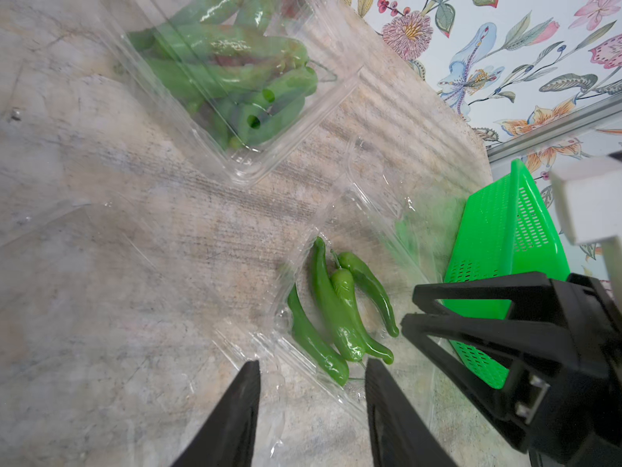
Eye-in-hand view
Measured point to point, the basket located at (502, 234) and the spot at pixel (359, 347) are 10.0 inches apart.
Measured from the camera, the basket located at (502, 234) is 13.1 inches away.
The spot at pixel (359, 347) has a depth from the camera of 8.3 inches.
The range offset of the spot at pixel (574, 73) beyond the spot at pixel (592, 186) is 15.7 inches.
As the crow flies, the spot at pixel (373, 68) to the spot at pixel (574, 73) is 17.5 inches.
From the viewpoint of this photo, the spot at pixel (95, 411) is 5.3 inches away.
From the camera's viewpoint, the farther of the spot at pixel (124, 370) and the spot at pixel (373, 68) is the spot at pixel (373, 68).
